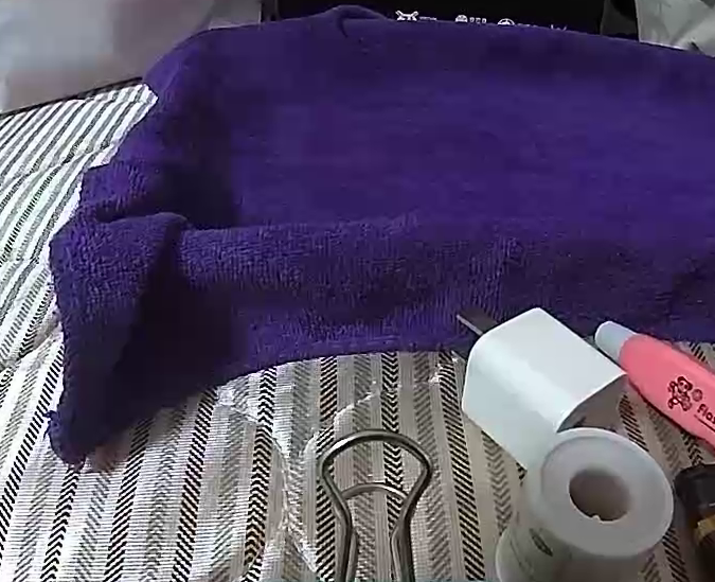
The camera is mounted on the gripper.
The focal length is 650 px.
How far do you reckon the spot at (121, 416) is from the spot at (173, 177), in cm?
8.0
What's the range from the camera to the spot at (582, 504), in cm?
11.1
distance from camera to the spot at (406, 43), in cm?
31.7
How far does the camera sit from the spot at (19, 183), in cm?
27.2
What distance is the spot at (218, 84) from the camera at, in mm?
284
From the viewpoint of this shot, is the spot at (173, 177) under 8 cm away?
no
